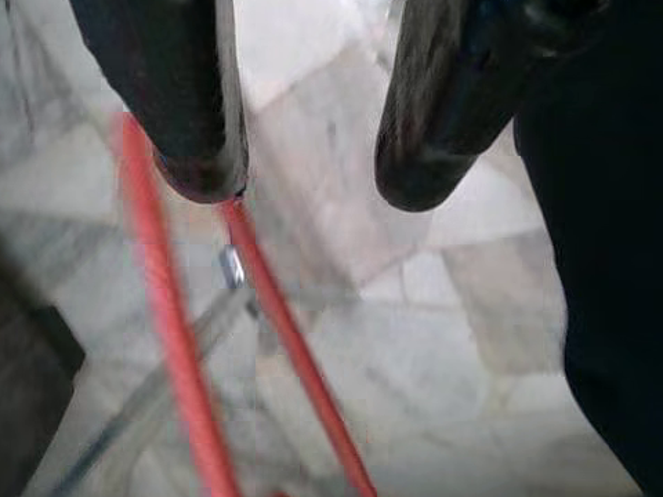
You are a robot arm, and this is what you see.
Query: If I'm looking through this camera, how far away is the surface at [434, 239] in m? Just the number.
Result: 0.809
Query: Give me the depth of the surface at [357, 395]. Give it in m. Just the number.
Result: 0.926
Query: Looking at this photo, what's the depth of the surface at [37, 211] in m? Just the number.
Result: 0.869
